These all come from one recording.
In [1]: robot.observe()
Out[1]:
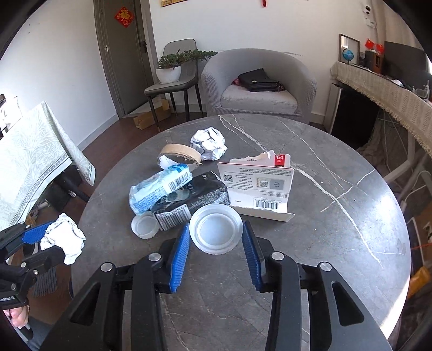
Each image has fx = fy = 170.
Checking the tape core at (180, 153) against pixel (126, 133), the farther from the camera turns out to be pixel (126, 133).
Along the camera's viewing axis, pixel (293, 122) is 31 centimetres out.
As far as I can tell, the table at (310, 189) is 18 centimetres from the camera.
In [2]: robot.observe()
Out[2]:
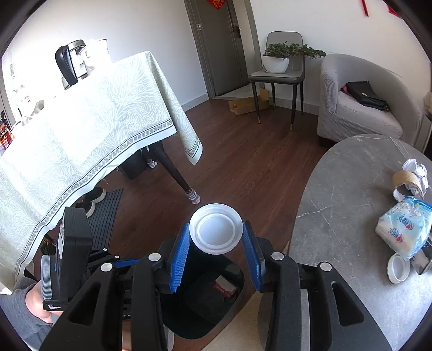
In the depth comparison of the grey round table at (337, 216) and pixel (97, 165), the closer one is the grey round table at (337, 216).
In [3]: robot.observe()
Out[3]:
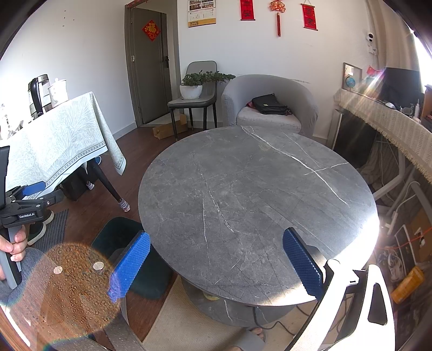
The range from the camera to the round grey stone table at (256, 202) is 24 centimetres.
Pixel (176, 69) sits 157 centimetres from the camera.
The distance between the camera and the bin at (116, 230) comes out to 53 centimetres.
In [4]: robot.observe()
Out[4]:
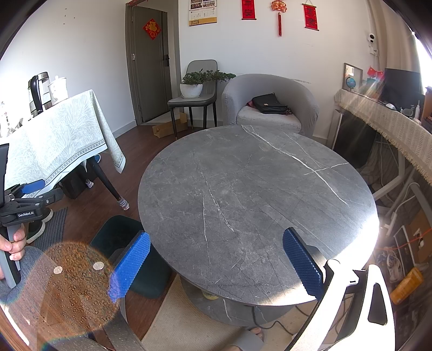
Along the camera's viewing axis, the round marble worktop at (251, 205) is 23 centimetres out.
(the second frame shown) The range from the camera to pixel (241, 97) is 193 centimetres.
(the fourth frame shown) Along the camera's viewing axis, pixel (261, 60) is 127 centimetres out.
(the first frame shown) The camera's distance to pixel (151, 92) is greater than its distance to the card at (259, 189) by 96 centimetres.
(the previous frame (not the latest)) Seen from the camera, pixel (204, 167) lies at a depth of 32 centimetres.
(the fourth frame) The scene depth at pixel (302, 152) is 36 centimetres.
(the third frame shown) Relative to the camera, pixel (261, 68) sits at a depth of 132 centimetres.
